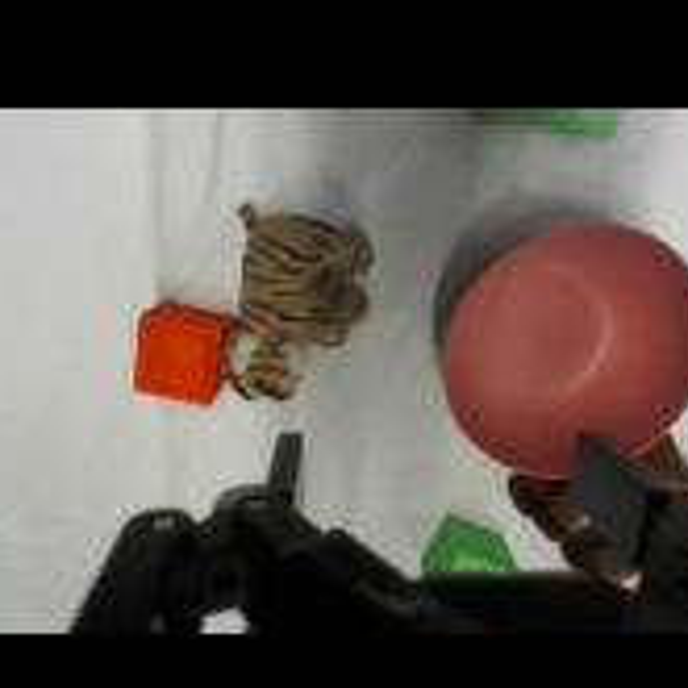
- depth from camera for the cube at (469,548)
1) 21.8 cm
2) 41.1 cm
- 2)
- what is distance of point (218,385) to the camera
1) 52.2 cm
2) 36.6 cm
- 2)
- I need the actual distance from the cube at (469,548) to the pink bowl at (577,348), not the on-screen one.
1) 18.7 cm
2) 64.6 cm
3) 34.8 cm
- 1)
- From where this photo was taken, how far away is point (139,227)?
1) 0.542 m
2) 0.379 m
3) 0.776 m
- 2)
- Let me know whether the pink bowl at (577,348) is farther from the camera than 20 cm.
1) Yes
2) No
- 1)
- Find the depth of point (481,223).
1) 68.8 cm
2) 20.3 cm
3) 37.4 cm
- 3)
